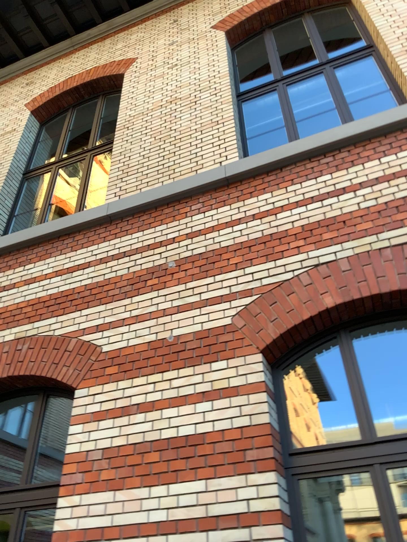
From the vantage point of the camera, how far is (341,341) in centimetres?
339

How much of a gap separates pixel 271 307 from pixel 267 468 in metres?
1.14

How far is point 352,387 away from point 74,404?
2.20 metres

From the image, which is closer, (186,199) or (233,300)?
(233,300)

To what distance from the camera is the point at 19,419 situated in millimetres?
3957

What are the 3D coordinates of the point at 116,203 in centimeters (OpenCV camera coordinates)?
(-92, -66, 477)

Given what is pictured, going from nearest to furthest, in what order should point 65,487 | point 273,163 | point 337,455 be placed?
point 337,455, point 65,487, point 273,163

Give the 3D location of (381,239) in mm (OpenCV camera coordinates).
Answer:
(1341, -197, 3352)

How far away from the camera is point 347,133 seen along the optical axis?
4.02 meters

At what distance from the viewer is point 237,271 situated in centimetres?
367

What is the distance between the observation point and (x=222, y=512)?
8.70ft

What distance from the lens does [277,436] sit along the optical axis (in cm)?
289

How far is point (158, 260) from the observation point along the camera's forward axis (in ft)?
13.4

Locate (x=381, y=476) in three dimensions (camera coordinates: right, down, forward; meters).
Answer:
(1.07, 1.27, 2.68)

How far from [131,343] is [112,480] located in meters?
1.03

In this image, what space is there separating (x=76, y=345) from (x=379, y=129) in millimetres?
3242

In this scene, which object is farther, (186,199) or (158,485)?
(186,199)

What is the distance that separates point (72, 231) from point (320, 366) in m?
2.89

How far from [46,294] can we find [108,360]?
1.19m

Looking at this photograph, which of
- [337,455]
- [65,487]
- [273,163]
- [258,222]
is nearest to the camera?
[337,455]

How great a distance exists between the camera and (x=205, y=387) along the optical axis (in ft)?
10.4

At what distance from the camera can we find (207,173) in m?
4.42

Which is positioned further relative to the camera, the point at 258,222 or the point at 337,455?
the point at 258,222
